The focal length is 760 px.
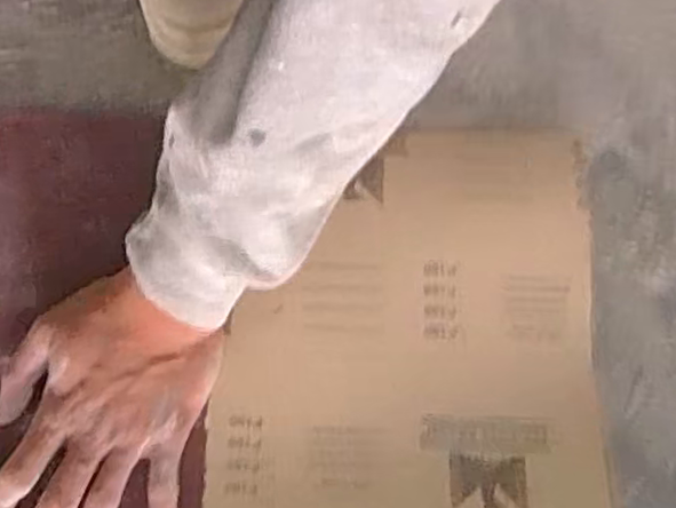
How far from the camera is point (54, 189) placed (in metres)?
0.423

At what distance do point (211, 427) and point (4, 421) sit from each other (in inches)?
4.29

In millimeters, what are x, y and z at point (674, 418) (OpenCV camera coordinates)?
(173, 87, 432)

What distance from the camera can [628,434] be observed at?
0.424 m

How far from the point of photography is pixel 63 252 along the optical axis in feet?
1.357

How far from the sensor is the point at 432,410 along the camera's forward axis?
0.410 m

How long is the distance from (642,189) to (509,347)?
125mm

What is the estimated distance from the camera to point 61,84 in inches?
17.31

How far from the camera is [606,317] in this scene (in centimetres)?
44.1

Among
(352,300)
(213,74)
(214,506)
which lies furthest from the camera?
(352,300)

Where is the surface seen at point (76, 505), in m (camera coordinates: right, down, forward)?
(-0.129, 0.124, 0.356)

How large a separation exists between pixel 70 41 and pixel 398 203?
220 millimetres

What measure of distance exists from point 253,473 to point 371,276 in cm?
12.3

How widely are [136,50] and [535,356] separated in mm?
286

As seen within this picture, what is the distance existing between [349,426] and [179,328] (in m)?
0.105

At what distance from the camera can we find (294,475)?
1.285 feet

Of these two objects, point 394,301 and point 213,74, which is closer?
point 213,74

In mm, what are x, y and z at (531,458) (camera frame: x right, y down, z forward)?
(96, 105, 407)

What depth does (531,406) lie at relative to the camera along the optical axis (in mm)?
418

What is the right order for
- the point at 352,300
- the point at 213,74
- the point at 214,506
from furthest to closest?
1. the point at 352,300
2. the point at 214,506
3. the point at 213,74

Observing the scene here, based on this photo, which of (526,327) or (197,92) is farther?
(526,327)

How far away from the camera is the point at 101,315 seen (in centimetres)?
36.8

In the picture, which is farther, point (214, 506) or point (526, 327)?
point (526, 327)
